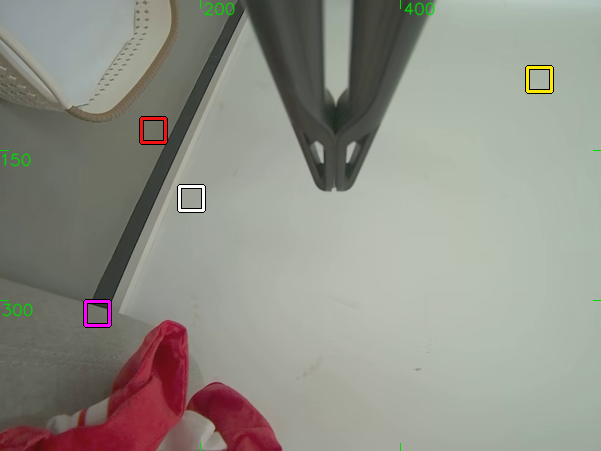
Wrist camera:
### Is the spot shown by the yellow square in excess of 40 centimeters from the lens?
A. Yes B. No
A. Yes

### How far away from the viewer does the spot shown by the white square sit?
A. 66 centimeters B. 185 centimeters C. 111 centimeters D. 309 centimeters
A. 66 centimeters

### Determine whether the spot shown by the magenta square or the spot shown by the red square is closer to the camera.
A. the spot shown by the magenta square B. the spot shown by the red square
A. the spot shown by the magenta square

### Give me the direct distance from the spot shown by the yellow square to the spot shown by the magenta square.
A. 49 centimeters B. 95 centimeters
B. 95 centimeters

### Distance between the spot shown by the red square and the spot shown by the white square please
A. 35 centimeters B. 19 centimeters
B. 19 centimeters

